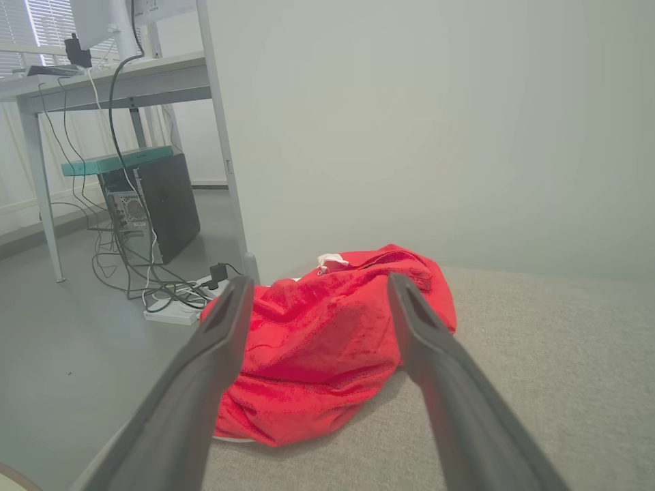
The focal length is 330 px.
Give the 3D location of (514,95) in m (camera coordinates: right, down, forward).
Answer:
(0.351, -0.282, 0.630)

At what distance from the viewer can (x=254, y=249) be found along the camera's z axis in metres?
0.971

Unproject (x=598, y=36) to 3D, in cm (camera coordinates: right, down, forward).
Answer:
(45.8, -35.5, 55.7)

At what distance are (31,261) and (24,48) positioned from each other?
1440 mm

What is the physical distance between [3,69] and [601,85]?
2.961 meters

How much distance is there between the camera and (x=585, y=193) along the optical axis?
642 mm

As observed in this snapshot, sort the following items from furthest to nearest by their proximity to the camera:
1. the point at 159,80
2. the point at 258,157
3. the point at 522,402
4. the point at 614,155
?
the point at 159,80 → the point at 258,157 → the point at 614,155 → the point at 522,402

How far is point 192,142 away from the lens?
343.0 cm

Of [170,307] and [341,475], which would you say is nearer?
[341,475]

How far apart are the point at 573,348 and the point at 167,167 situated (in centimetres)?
183.0

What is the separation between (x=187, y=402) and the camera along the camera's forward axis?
62mm

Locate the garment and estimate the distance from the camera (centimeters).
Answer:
(320,340), 23.9 centimeters

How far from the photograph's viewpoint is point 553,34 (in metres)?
0.578

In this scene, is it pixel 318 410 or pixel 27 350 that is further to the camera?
pixel 27 350

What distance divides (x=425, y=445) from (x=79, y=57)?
187.5cm

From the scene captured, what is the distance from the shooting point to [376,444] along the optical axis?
23.6 centimetres

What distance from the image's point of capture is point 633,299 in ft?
1.246

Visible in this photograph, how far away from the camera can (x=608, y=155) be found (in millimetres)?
608
